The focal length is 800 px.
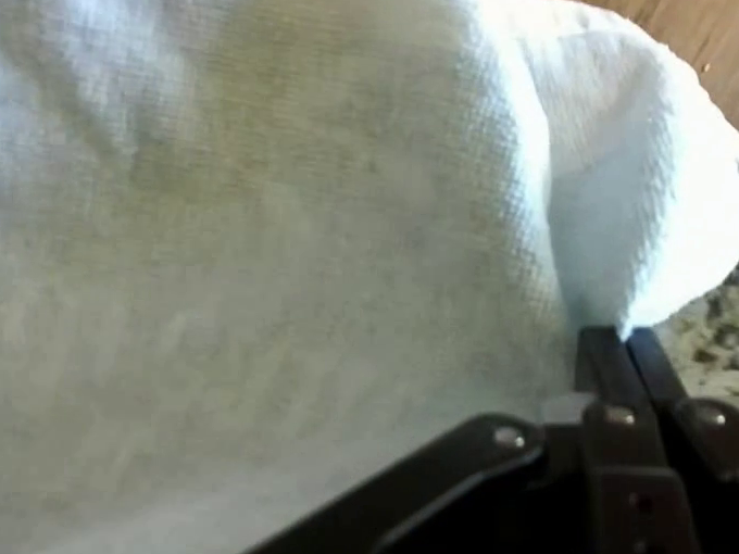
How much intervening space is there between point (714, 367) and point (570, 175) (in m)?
0.14

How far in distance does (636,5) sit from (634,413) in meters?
1.09

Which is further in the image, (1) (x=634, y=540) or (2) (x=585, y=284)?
(2) (x=585, y=284)

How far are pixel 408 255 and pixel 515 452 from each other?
0.06 metres

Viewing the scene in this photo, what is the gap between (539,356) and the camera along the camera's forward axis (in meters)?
0.15

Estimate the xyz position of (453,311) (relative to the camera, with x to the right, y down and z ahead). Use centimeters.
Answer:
(1.7, 0.7, 15.9)

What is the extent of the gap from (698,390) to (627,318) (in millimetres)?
128

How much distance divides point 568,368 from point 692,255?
0.03 metres

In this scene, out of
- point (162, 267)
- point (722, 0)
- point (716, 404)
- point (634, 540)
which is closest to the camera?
point (634, 540)

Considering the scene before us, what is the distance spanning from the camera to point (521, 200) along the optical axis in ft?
0.50

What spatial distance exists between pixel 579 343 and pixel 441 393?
3.0 centimetres

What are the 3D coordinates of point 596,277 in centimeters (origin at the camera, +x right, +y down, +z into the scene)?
(4.5, 0.0, 15.3)

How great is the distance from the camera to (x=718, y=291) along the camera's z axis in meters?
0.25

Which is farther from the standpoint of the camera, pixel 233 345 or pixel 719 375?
pixel 719 375

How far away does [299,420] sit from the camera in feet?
0.54

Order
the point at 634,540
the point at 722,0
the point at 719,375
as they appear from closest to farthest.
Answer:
the point at 634,540, the point at 719,375, the point at 722,0

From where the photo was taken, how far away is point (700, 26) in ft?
3.58

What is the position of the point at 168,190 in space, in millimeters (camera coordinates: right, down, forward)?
(-41, -18, 175)

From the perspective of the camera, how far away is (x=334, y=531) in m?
0.10

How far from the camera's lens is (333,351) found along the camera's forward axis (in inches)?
6.51

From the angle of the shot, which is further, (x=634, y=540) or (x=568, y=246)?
(x=568, y=246)

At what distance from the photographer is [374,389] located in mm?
162

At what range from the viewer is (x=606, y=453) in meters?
0.11
